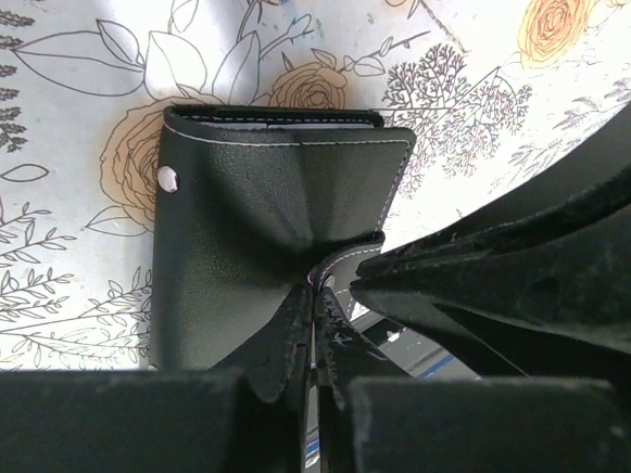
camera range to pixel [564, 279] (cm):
7.3
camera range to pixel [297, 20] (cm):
12.0
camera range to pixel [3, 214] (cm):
11.1
